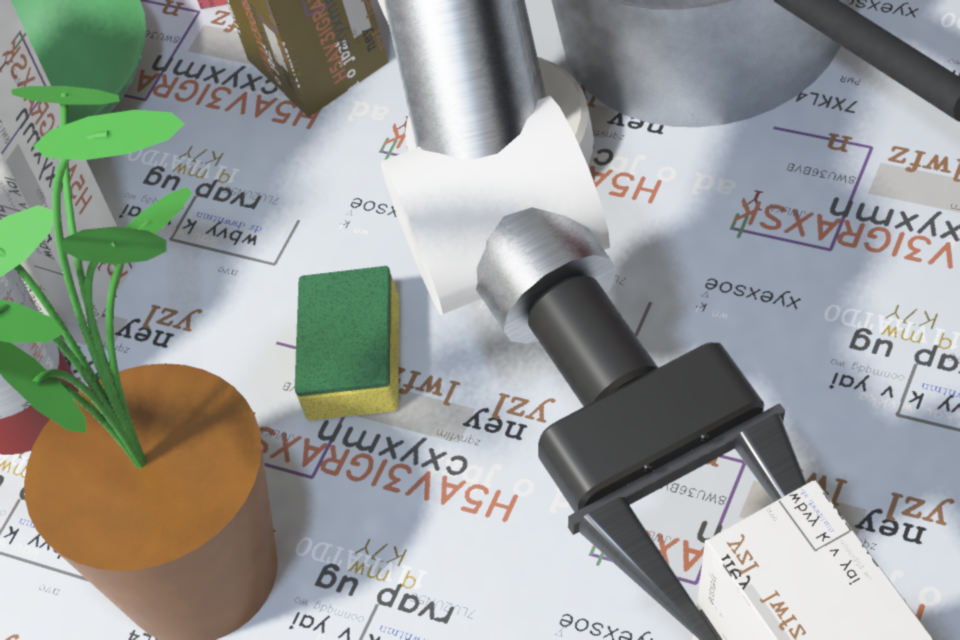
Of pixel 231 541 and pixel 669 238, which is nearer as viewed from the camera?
pixel 231 541

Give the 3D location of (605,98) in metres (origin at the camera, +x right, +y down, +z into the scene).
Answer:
(0.083, -0.146, 1.576)

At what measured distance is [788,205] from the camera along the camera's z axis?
4.948 ft

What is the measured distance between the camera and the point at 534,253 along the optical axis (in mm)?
1257

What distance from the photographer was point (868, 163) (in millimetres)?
1517

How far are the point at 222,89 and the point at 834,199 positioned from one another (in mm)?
434

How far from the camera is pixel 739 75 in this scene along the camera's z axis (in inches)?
59.81

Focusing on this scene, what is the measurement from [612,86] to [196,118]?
0.292 metres

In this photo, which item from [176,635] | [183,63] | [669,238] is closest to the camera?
[176,635]

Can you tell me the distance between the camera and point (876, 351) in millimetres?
1433

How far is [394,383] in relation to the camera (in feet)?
4.793

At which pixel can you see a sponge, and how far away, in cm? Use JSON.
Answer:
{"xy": [347, 343], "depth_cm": 146.1}

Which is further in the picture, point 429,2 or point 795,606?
point 429,2

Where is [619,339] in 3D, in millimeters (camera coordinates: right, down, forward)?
(72, 10, 1245)

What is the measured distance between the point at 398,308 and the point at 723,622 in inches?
16.30

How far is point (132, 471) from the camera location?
1323mm

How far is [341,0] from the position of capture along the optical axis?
1.571m

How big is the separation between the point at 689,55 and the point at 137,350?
1.301 ft
